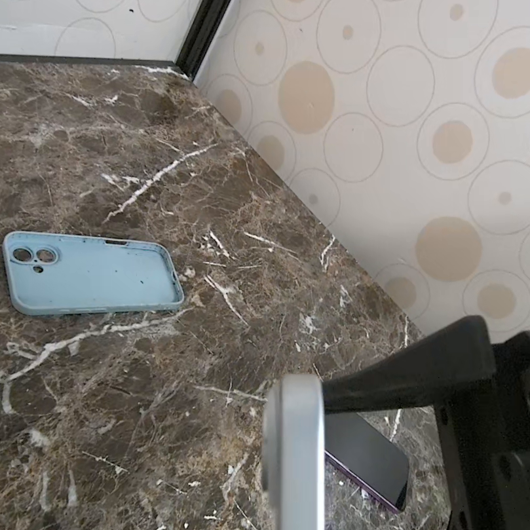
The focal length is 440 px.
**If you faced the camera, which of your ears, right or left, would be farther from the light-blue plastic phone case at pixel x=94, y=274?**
left

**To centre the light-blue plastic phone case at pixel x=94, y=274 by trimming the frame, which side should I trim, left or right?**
right

